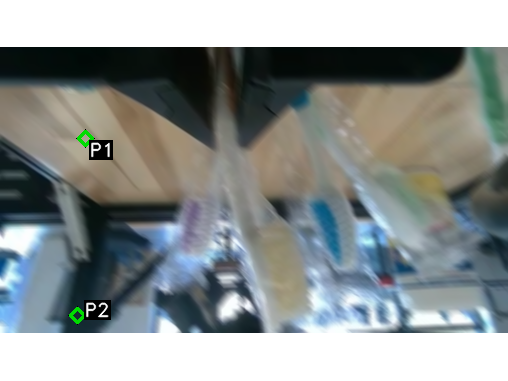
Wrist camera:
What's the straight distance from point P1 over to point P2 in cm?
Close to 31.9 cm.
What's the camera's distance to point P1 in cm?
31.0 cm from the camera.
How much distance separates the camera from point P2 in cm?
It's 43.2 cm away.
